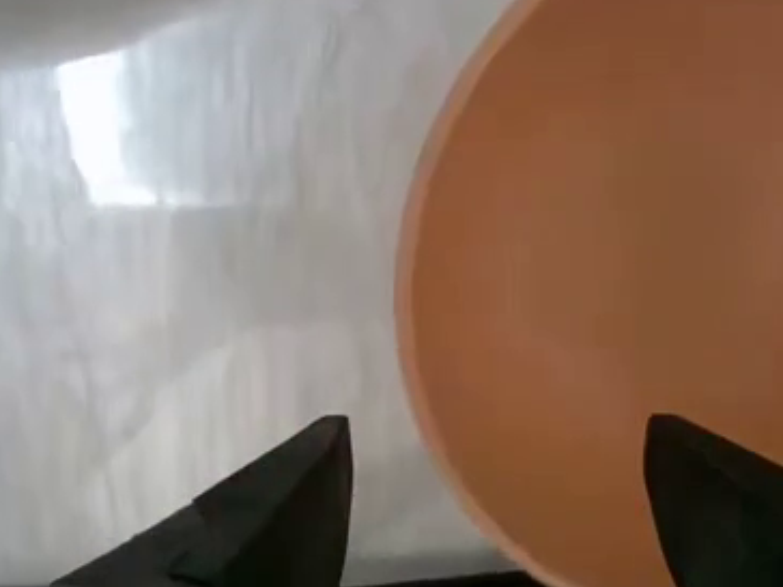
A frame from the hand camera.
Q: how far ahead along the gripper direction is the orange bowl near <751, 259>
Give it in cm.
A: 9.8 cm
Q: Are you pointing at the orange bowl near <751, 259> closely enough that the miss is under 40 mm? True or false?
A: false
